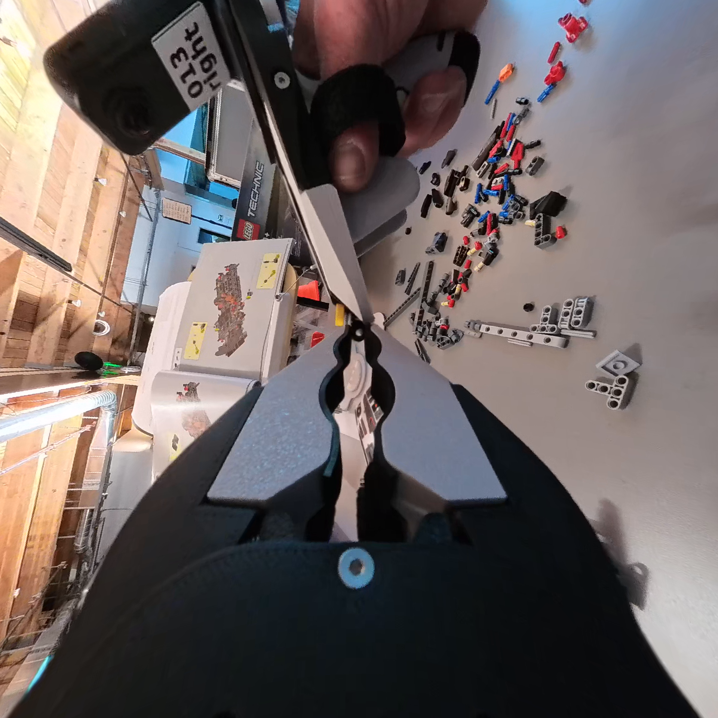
Tell me how far into the scene the surface at x=408, y=435 sits, measured from the camera. Use mm. 78 mm
distance from camera to the surface at x=256, y=502, in mm? 63 mm
what is distance of the surface at x=381, y=532 to the camera
Use mm. 73 mm
